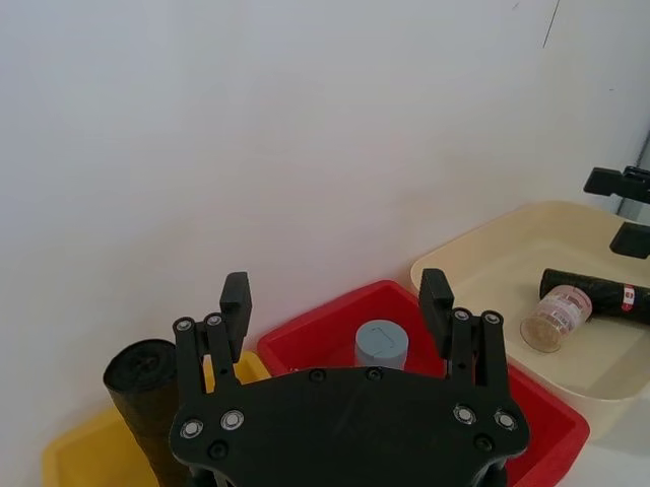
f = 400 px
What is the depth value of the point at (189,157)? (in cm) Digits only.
29.8
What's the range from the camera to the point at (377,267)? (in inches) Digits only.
18.4
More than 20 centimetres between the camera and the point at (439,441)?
nope
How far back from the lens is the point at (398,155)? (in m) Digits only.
0.414
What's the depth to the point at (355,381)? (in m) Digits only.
0.111
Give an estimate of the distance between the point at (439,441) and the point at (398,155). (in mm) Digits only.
348
